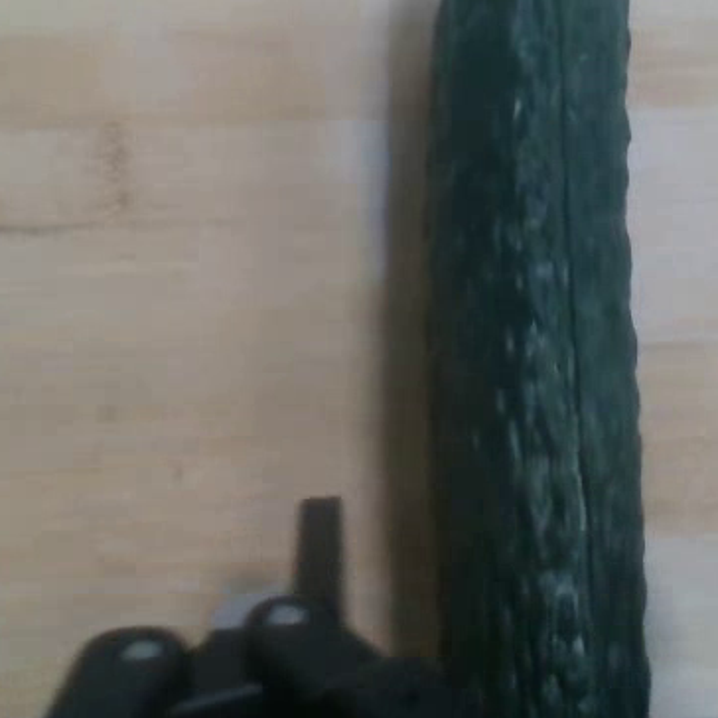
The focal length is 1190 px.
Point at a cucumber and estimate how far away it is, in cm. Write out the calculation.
Pixel: (533, 401)
Endpoints: (429, 299), (628, 293)
Size in the image = √((628 − 429)² + (299 − 293)²) = 199 px
Actual size ≈ 3.7 cm
Distance = focal length × actual size / size in the image = 1190 × 3.7 / 199 = 22.1 cm
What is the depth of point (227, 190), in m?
0.254
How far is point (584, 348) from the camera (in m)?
0.213
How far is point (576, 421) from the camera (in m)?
0.208
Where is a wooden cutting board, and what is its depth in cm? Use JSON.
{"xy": [60, 296], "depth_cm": 24.1}
